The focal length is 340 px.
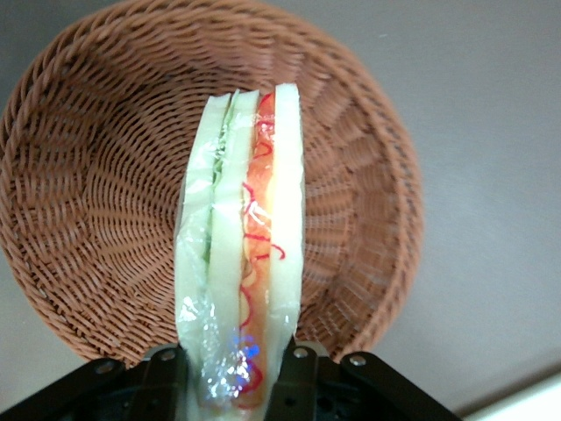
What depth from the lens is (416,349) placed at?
315mm

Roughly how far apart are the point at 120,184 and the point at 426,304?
0.277 m

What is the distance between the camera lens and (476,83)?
246 millimetres

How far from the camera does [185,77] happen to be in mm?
240

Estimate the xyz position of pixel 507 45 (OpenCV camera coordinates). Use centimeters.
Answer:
(15.8, -12.0, 23.8)

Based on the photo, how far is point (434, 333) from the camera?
0.309 m

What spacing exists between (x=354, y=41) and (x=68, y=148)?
0.223m

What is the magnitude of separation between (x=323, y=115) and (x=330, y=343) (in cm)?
16.9

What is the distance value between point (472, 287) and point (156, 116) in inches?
11.60

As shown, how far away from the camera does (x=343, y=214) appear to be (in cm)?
26.3

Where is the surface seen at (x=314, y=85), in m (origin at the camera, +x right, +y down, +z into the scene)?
(0.020, -0.084, 0.219)

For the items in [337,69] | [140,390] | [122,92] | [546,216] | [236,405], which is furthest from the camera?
[546,216]

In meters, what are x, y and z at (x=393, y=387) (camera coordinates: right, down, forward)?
(0.032, 0.050, 0.098)

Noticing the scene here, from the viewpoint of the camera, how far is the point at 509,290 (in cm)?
29.3

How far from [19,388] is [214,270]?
0.367m

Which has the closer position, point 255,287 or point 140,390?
point 140,390

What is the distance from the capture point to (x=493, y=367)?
0.316m

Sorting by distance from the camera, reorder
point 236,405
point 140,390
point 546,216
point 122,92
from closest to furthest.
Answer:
point 140,390
point 236,405
point 122,92
point 546,216

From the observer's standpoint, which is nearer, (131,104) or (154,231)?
(131,104)

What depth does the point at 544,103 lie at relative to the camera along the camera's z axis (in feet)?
0.815

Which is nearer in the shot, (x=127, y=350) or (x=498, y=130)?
(x=498, y=130)

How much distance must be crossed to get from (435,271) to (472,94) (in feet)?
0.472

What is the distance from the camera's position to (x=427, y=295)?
0.298 m
